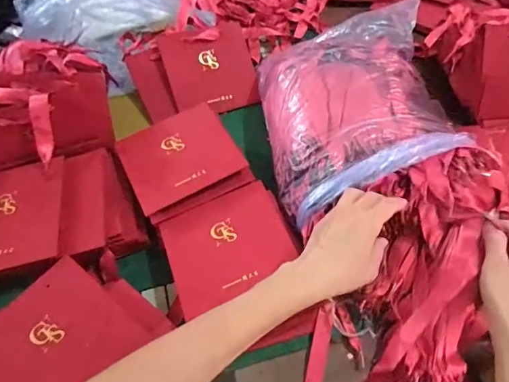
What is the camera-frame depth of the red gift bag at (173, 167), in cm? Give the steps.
Opposite edges: (129, 182), (228, 133)
Actual size across the line of sight: about 14.6 cm
Size in pixels = sqrt((228 - 129)^2 + (182 - 133)^2) = 110 px
Focal length: about 400 px
Distance = focal length * actual size / size in pixels = 400 * 14.6 / 110 = 53.1 cm
